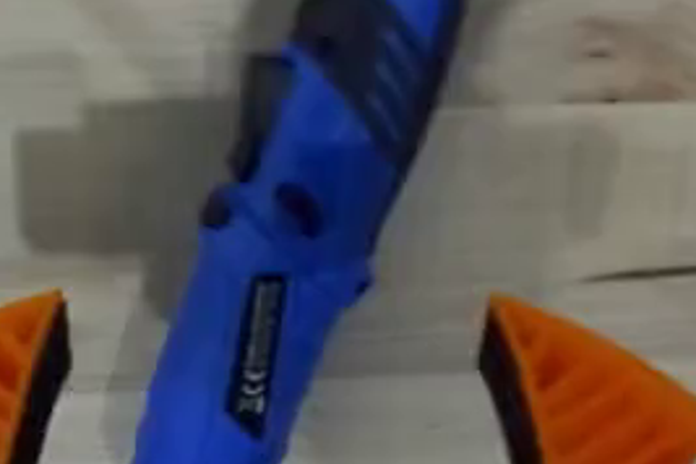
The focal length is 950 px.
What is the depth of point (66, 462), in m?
0.334
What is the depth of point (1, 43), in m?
0.279
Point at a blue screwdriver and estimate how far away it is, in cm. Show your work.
Pixel: (340, 92)
Opposite edges: (207, 198), (372, 254)
Apparent size = √((372 − 207)² + (254 − 198)²) = 174 px
True size ≈ 5.0 cm
Depth = focal length × true size / apparent size = 950 × 5.0 / 174 = 27.3 cm
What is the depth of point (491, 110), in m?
0.302
